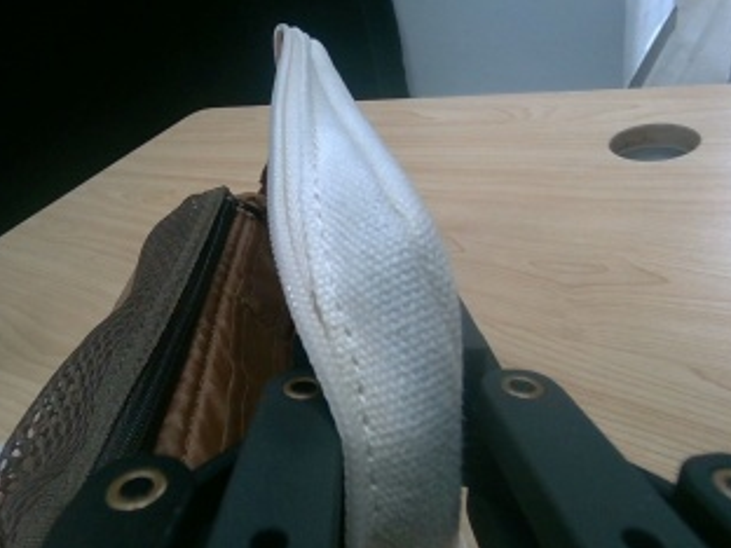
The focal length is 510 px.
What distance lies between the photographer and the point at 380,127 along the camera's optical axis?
469 millimetres

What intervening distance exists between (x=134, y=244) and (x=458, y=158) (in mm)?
268

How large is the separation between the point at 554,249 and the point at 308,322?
23.3 cm

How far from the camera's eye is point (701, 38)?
6.318ft

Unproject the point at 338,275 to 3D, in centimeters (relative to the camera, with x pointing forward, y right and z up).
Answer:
(7.0, -0.4, 0.0)

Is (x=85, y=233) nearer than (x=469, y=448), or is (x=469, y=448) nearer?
(x=469, y=448)

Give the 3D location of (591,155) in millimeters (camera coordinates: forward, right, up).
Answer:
(338, 146, 77)

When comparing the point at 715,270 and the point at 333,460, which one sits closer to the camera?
the point at 333,460

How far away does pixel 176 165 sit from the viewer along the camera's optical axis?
536 millimetres

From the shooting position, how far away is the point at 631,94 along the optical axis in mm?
391

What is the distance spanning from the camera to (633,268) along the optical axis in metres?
0.25

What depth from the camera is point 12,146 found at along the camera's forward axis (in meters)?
0.71

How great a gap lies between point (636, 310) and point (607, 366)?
3.6 centimetres

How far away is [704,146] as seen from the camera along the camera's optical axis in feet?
1.03

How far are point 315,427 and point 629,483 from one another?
0.119 feet

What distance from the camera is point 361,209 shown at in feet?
0.25

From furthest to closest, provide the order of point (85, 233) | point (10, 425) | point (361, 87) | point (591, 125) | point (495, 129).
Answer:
point (361, 87) > point (85, 233) > point (495, 129) > point (591, 125) > point (10, 425)

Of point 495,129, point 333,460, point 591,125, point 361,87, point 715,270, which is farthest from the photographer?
point 361,87

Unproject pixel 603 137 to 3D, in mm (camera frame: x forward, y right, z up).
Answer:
(353, 161, 93)

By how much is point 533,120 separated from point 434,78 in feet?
5.28

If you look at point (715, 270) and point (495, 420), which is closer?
point (495, 420)

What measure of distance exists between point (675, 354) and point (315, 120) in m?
0.19

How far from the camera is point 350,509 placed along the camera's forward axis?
66mm
